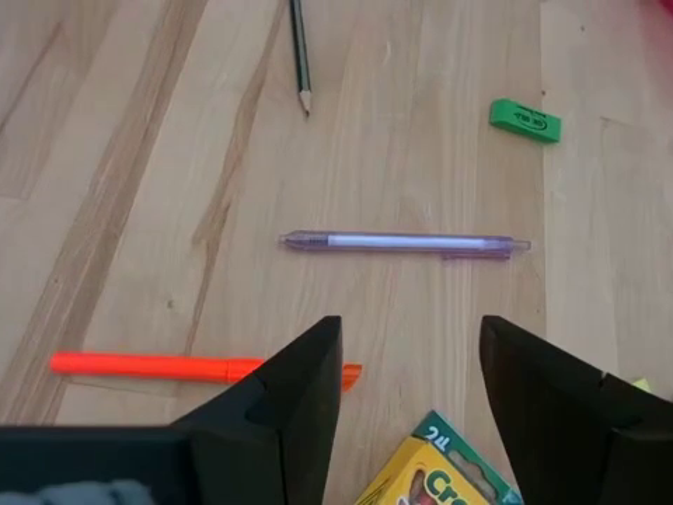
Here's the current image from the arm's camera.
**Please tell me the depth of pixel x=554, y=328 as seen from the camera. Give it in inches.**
About 9.9 in

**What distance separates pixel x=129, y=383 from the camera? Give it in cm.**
About 20.9 cm

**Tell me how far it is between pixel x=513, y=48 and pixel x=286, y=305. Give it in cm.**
About 25.2 cm

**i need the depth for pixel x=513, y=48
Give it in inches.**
About 12.8 in

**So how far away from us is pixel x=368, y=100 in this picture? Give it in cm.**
About 28.6 cm

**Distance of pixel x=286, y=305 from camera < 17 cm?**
No

